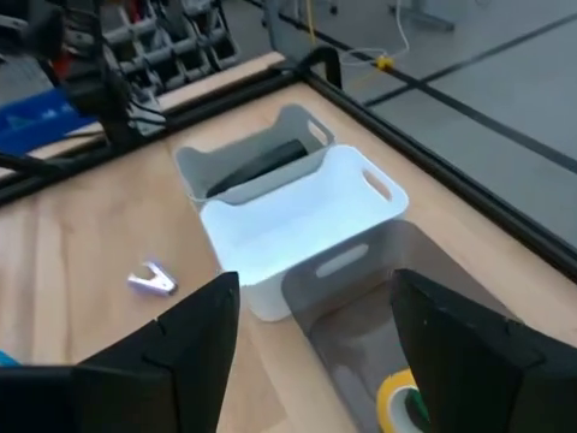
**Distance, the surface at (x=254, y=304) to the dark stapler seen at (x=256, y=162)?**
207 millimetres

**Distance, the surface at (x=215, y=284) to the surface at (x=99, y=200)?**
607 millimetres

**Distance, the surface at (x=557, y=28) to the surface at (x=292, y=402)?**
3092 millimetres

**Distance, the surface at (x=376, y=203) to the surface at (x=524, y=268)?**
163 millimetres

**The dark stapler seen at (x=256, y=162) is how far from the camera?**
517 millimetres

**Hey, which is nearer the camera, the surface at (x=215, y=284) or the surface at (x=292, y=402)?**
the surface at (x=215, y=284)

**Estimate how far from the lens the surface at (x=524, y=268) is.**
396 millimetres

**Does the surface at (x=99, y=200) sit beyond the 900 millimetres mark from the camera? Return a boolean.**
false

